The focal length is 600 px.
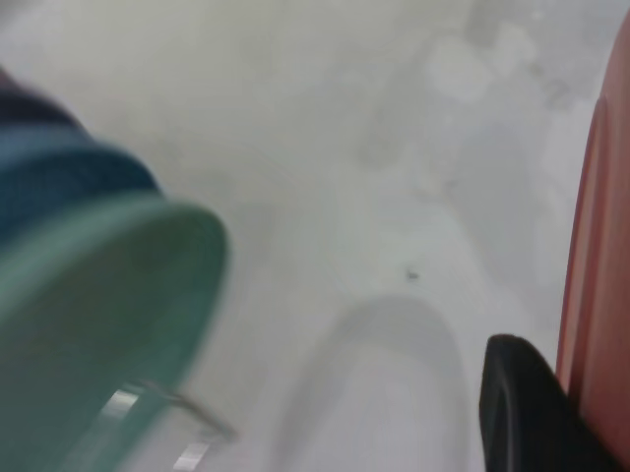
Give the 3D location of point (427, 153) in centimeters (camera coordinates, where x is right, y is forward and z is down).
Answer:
(6.7, 38.5, -5.7)

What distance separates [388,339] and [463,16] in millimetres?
245

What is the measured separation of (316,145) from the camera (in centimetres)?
38.9

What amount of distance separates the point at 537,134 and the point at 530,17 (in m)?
0.099

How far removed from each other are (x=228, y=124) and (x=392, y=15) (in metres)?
0.145

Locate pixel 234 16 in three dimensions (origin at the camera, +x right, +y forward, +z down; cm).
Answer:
(-6.5, 45.0, -16.9)

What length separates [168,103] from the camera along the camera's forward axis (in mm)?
417

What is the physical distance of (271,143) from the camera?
39.2cm

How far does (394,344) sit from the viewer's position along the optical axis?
0.332 m

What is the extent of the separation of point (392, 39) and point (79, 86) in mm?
223

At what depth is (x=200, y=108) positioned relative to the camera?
1.352 ft

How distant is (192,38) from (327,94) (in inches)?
4.54

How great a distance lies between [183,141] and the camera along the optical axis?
0.400 metres

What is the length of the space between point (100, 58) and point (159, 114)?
0.241 feet

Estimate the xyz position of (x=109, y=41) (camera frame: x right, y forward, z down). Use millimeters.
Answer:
(-156, 448, -149)

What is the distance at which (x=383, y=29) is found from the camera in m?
0.432

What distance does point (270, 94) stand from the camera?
1.353 feet

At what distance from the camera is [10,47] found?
44.5 cm
